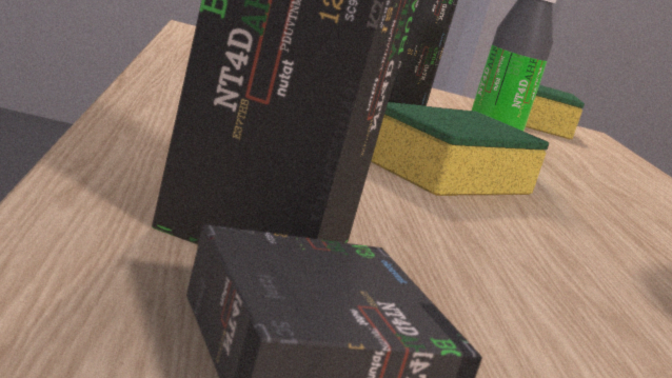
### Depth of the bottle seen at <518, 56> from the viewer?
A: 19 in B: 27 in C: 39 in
B

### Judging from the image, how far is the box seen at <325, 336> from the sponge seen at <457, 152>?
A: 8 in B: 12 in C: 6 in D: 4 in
B

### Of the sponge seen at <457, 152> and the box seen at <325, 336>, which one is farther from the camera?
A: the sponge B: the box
A

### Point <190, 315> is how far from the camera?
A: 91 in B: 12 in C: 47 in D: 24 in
B

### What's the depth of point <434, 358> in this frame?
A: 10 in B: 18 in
A

